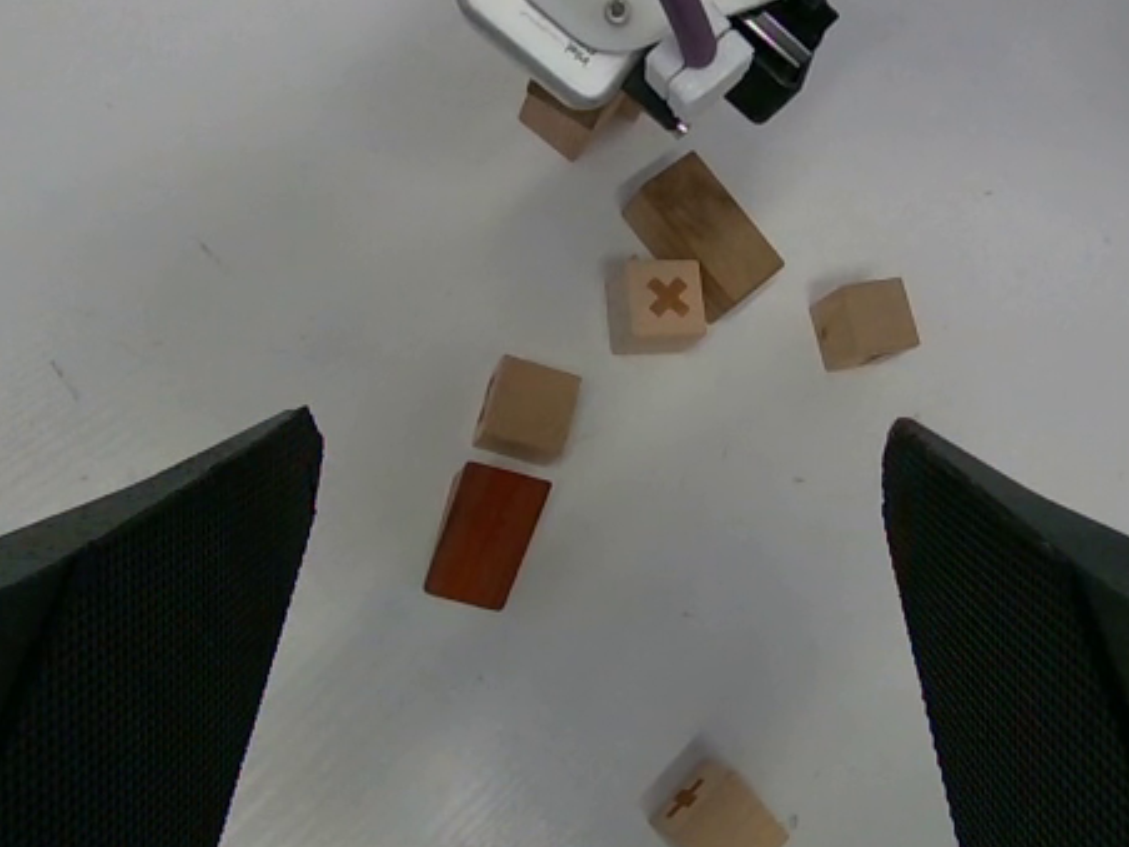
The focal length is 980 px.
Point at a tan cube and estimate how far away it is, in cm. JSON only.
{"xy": [862, 321], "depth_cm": 39.3}
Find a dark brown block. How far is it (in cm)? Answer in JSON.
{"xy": [495, 503], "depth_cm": 33.2}
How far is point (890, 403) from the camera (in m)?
0.42
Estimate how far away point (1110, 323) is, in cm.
46.7
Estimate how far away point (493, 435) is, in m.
0.34
